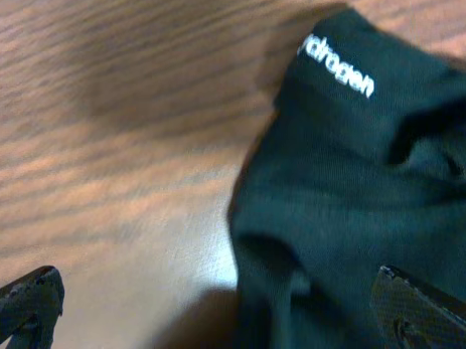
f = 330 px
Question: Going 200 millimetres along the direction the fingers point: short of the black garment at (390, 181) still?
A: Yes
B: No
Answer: B

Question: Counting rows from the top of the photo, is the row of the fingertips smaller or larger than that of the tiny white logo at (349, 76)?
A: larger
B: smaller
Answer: A

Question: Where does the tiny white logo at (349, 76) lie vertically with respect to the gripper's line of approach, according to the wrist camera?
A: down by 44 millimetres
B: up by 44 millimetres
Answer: B

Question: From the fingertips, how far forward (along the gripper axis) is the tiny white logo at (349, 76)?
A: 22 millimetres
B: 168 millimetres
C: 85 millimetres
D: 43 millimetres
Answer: C

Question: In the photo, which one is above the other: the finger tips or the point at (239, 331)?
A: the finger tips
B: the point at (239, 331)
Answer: A

